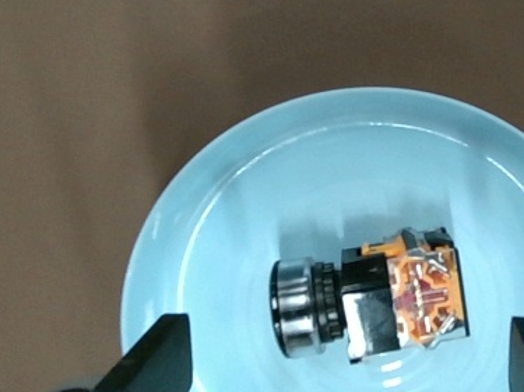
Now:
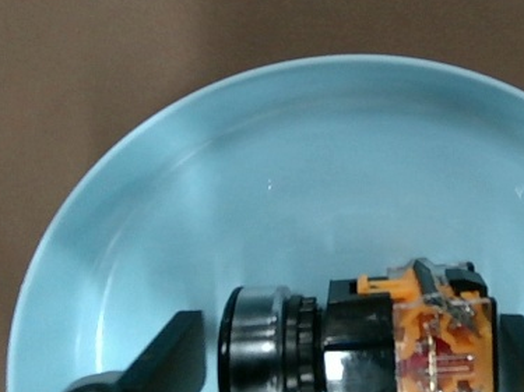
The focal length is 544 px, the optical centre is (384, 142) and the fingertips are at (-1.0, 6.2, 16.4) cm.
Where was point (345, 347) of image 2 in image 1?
[357, 291]
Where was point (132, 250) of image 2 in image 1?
[199, 236]
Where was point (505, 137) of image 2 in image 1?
[463, 138]
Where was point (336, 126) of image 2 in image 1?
[338, 138]
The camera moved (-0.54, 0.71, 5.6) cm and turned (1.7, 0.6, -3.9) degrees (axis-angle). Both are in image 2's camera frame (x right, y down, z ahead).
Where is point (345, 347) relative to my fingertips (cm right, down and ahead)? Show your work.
Match in image 1: (357, 291)
Lens distortion: small
Without the rotation = (357, 291) rotated by (-1.7, -0.6, 3.9) degrees = (340, 306)
Shift in y = 306 − 347 = -41 px
Pixels from centre = 306 − 142 = 164 px
Depth = (focal length × move down − pixels from centre × move ahead) ÷ shift = (544 × 0.71 − 164 × 5.6) ÷ (-41) = (386.24 − 918.4) ÷ (-41) = -532.16 ÷ (-41) = 13.0 cm
Right of the camera = (x − centre x) × depth ÷ focal length = (345 − 384) × 13.0 ÷ 544 = -0.9 cm
Down from the camera = (y − centre y) × depth ÷ focal length = (347 − 142) × 13.0 ÷ 544 = 4.9 cm
From the fingertips = (right, down, depth) − fingertips = (-0.9, 4.9, 13.0) − (-1.0, 6.2, 16.4) = (0.1, -1.3, -3.4) cm
Between the fingers? maybe
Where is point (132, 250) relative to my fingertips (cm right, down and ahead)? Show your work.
Match in image 1: (199, 236)
Lens distortion: small
Without the rotation = (199, 236) rotated by (-1.7, -0.6, 3.9) degrees = (185, 240)
Shift in x = 185 − 132 = 53 px
Pixels from centre = 185 − 384 = -199 px
Depth = (focal length × move right − pixels from centre × move ahead) ÷ shift = (544 × (-0.54) − (-199) × 5.6) ÷ 53 = (-293.76 − (-1114.4)) ÷ 53 = 820.64 ÷ 53 = 15.5 cm
Right of the camera = (x − centre x) × depth ÷ focal length = (132 − 384) × 15.5 ÷ 544 = -7.2 cm
Down from the camera = (y − centre y) × depth ÷ focal length = (250 − 142) × 15.5 ÷ 544 = 3.1 cm
From the fingertips = (right, down, depth) − fingertips = (-7.2, 3.1, 15.5) − (-1.0, 6.2, 16.4) = (-6.2, -3.1, -0.9) cm
Between the fingers? no
